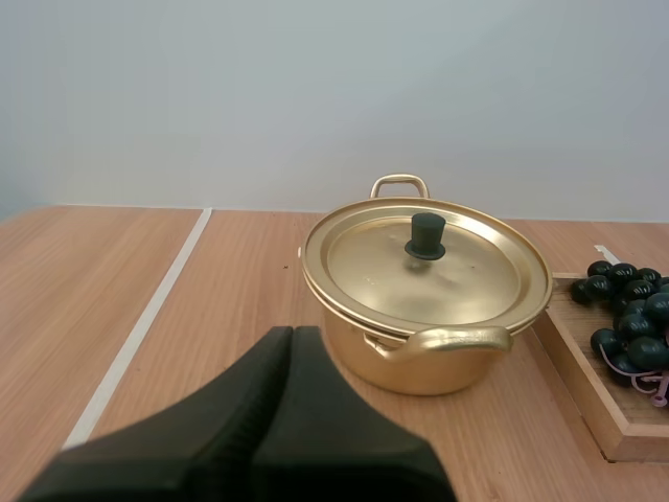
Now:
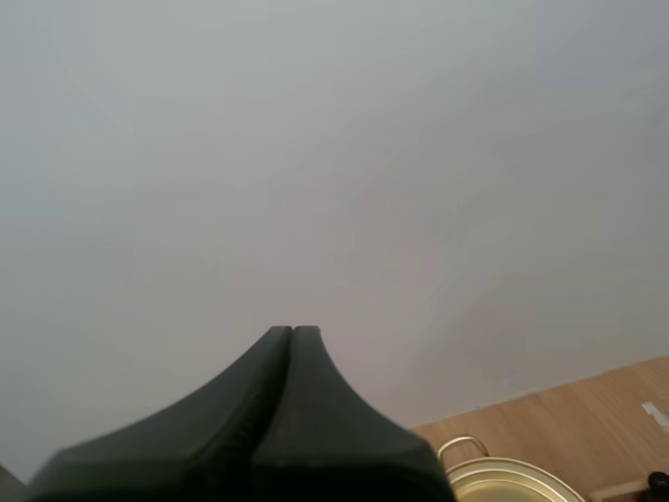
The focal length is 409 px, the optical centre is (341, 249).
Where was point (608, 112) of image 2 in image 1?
out of view
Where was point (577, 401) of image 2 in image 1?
[529, 230]
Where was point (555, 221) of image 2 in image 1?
out of view
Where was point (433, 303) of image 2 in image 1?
[422, 37]
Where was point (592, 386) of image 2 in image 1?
[547, 225]
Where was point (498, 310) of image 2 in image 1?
[487, 80]
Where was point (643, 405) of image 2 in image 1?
[595, 245]
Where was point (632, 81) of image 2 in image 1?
out of view
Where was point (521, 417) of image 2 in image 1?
hidden
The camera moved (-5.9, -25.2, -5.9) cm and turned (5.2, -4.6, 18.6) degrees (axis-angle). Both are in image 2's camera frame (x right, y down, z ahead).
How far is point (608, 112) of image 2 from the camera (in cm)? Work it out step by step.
In image 1: out of view, so can't triangulate
Depth ≈ 37.9 cm
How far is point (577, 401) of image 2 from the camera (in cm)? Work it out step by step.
In image 1: (529, 230)
Lens distortion: small
With the camera's turn undone = (529, 230) rotated by (-5.2, 4.6, -18.6) degrees = (558, 200)
Disparity in y = 200 - 401 = -201 px
Pixels from centre = 200 - 249 = -49 px
Depth = (focal length × move down - pixels from centre × move ahead) / disparity = (409 × (-25.2) - (-49) × (-5.9)) / (-201) = (-10306.8 - 289.1) / (-201) = -10595.9 / (-201) = 52.7 cm
